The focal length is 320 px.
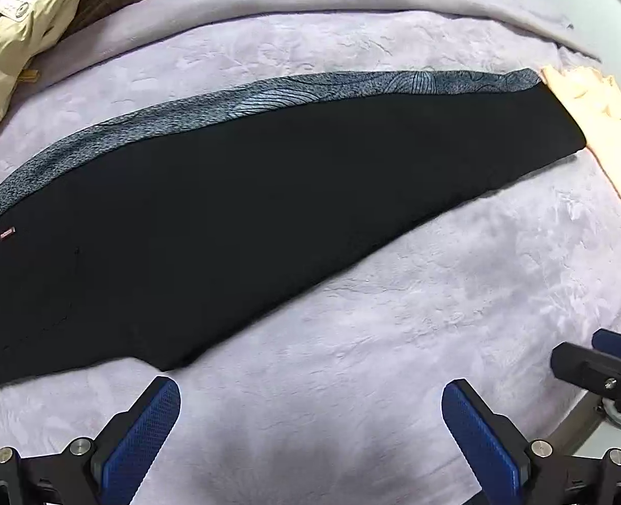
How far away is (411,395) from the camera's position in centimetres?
23.7

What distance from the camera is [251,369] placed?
234mm

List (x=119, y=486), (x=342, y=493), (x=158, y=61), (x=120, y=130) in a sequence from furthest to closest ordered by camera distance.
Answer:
(x=158, y=61) → (x=120, y=130) → (x=342, y=493) → (x=119, y=486)

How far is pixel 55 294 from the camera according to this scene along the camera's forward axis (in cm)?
21.9

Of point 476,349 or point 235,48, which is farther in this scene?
point 235,48

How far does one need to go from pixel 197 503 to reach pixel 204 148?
301mm

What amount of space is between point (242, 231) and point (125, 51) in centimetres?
32.4

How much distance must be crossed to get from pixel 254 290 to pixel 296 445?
5.04 inches

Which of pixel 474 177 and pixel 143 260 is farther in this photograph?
pixel 474 177

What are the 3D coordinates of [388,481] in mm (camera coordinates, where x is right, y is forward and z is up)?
(67, 209, -191)

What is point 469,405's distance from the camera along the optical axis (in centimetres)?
8.6

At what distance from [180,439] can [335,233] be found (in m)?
0.21

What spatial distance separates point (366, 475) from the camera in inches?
8.22

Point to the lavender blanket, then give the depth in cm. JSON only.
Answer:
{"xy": [358, 328], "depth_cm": 25.3}

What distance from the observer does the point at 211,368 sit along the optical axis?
231 millimetres

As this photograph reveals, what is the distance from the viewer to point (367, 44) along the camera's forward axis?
1.120ft

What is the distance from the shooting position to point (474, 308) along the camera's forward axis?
270 mm

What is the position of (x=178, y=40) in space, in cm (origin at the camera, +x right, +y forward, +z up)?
(-16.8, 31.5, 28.1)
